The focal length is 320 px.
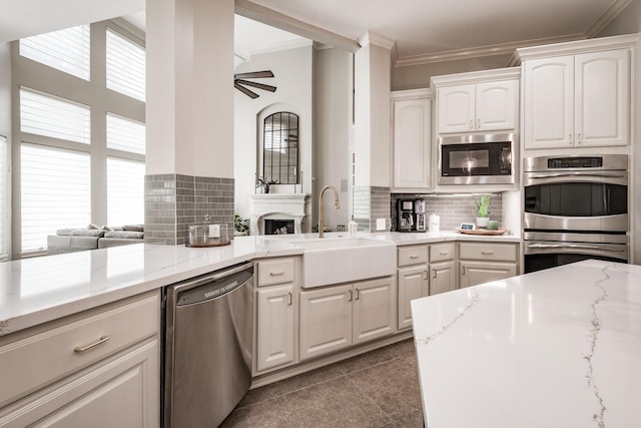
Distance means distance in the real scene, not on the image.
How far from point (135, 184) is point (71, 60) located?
2.25 metres

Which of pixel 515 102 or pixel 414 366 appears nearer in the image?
pixel 414 366

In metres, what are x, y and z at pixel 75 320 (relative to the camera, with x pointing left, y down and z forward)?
(0.68, 0.30, 0.89)

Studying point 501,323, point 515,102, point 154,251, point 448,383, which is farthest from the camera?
point 515,102

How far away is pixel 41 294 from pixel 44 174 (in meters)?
5.08

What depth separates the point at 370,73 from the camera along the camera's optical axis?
3174mm

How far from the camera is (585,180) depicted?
103 inches

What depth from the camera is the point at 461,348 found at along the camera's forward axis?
0.62 meters

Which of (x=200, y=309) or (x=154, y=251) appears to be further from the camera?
(x=154, y=251)

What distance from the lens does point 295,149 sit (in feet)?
19.9

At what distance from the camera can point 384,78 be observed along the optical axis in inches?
128

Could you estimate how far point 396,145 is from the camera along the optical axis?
332cm

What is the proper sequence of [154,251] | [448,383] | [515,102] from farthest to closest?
[515,102] > [154,251] > [448,383]

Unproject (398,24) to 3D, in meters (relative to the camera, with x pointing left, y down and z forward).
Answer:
(-0.73, -1.79, 3.01)

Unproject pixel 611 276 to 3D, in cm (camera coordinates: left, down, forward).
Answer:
(-116, 25, 127)

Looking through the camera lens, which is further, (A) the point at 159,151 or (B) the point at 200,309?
(A) the point at 159,151

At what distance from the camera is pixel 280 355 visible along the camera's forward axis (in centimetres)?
202

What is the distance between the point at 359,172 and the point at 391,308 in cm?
142

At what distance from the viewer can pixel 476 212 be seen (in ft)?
11.3

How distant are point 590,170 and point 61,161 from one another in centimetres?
665

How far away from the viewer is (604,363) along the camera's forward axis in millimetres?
557

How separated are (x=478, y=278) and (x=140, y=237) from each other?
3.53 meters

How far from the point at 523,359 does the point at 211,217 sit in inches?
82.1
